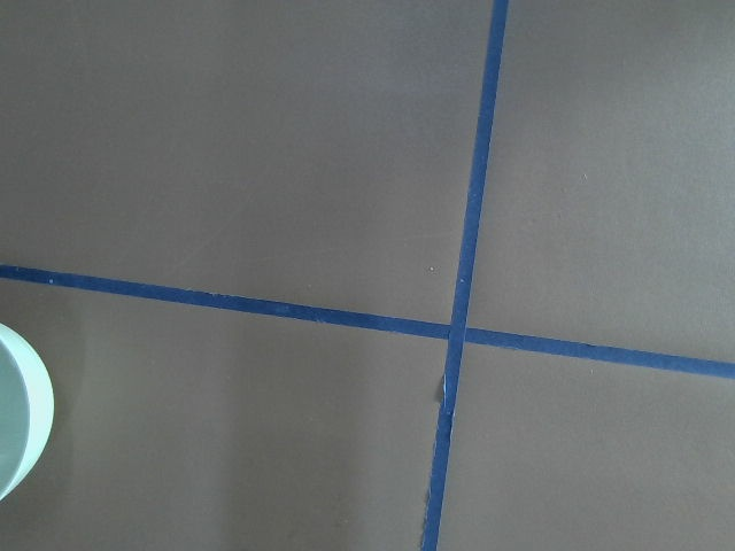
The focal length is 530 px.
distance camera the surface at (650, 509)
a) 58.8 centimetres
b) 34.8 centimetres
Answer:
b
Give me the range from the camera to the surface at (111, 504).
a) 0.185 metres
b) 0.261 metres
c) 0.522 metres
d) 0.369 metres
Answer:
d
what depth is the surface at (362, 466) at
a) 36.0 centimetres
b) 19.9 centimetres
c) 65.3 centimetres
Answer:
a
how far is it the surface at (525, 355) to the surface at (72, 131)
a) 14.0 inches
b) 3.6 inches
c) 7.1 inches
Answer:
a
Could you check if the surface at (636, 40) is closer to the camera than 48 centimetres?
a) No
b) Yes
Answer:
b
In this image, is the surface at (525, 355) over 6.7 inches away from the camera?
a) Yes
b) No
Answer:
a
